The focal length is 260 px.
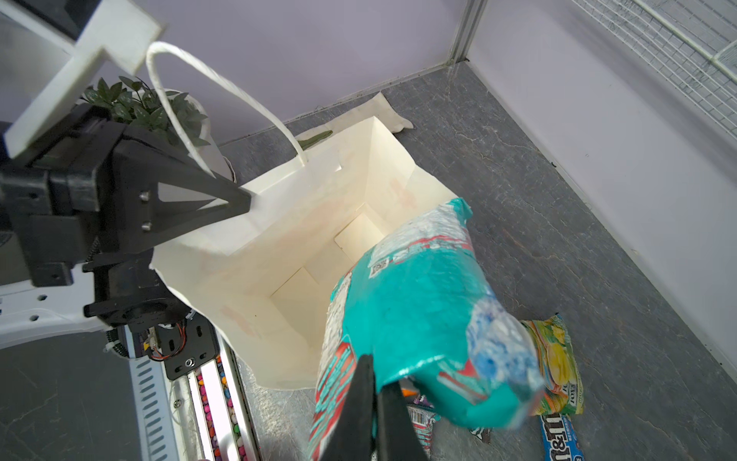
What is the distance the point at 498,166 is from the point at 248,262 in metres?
0.521

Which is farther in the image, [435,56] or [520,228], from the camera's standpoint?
[435,56]

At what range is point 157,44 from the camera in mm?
122

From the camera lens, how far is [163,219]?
181 mm

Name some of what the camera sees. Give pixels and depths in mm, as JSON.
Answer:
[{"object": "teal pack", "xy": [418, 311], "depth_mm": 88}]

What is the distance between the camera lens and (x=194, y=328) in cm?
40.1

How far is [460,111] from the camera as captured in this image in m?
0.615

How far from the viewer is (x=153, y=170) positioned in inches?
6.12

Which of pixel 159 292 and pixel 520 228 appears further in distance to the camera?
pixel 520 228

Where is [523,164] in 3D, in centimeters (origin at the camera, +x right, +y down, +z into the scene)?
(32.9, -11.6, 56.7)

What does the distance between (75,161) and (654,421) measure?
710 millimetres

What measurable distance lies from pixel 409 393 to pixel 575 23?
660 millimetres

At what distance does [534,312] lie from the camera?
0.447 meters

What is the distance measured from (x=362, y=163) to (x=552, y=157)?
518mm

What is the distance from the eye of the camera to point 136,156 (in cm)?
14.8

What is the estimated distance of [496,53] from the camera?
62.6cm

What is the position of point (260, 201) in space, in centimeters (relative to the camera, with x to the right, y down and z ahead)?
(-9.4, -1.6, 21.5)

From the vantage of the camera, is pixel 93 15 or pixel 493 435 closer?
pixel 93 15
